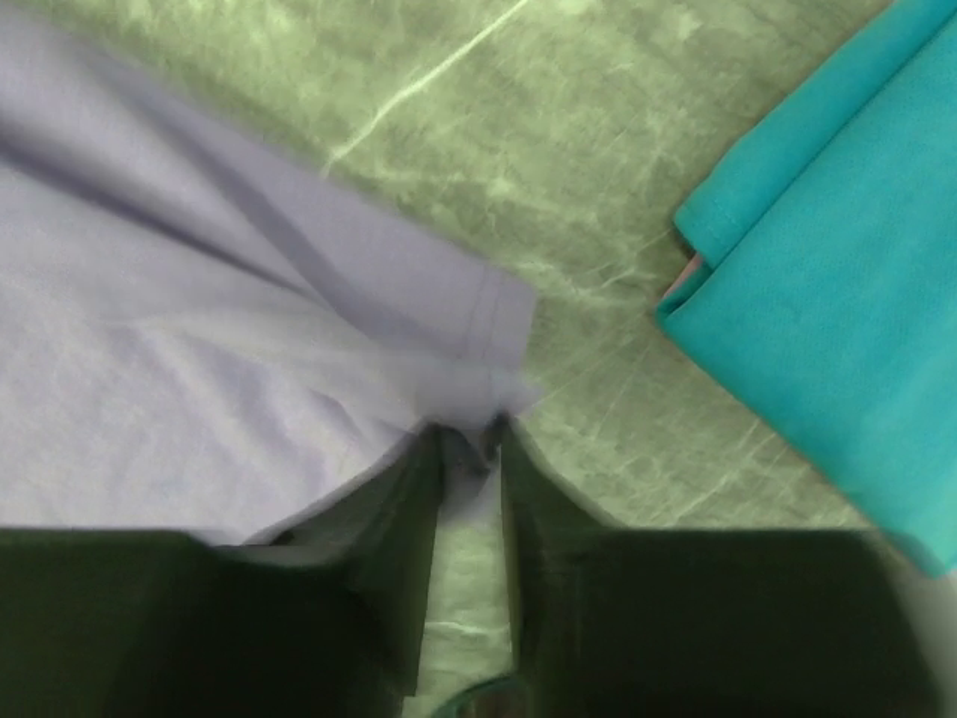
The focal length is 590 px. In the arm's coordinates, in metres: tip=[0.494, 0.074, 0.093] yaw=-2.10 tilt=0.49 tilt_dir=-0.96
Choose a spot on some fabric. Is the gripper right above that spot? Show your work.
Fabric: pixel (228, 332)
Where the gripper would land: (434, 325)
Gap right in the image ~ -0.071 m
Gap up in the image ~ 0.004 m
Image right, in the arm's axes = (cos(yaw), sin(yaw)) = (cos(-2.10), sin(-2.10)) = (-0.505, -0.863)
Image up, in the arm's axes = (-sin(yaw), cos(yaw)) = (0.863, -0.505)
Move = gap right * image right + gap up * image up = -0.071 * (-0.505, -0.863) + 0.004 * (0.863, -0.505) = (0.039, 0.059) m
New position = tip + move = (0.494, 0.074) + (0.039, 0.059) = (0.533, 0.133) m
Distance to move = sqrt(0.039**2 + 0.059**2) = 0.071 m
Lined up (within 0.02 m)? 0.071 >= 0.02, so no
